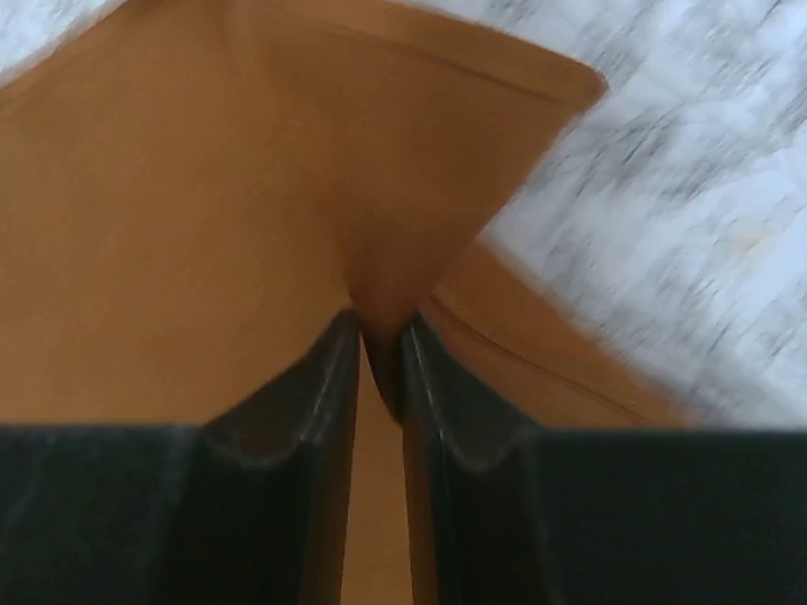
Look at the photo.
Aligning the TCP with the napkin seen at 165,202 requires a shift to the left.
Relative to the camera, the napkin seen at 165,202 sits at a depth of 19.2cm.
